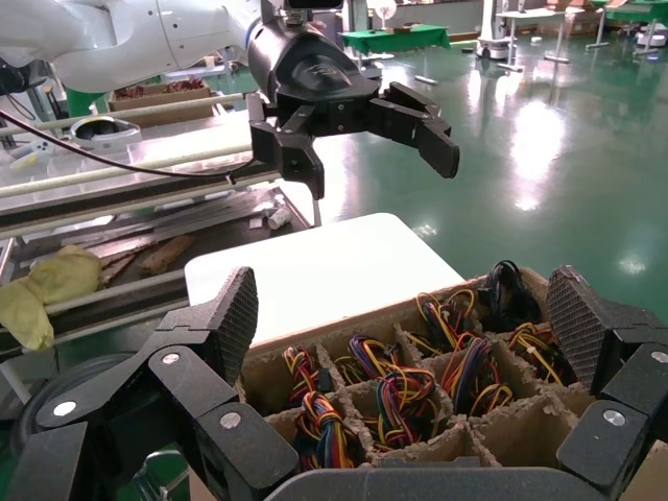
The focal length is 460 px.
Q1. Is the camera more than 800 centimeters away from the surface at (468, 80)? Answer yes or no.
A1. No

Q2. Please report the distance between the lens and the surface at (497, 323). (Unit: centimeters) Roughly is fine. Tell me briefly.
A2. The distance from the camera to the surface at (497, 323) is 53 centimeters.

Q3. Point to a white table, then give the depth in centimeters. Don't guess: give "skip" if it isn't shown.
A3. (312, 271), 105 centimeters

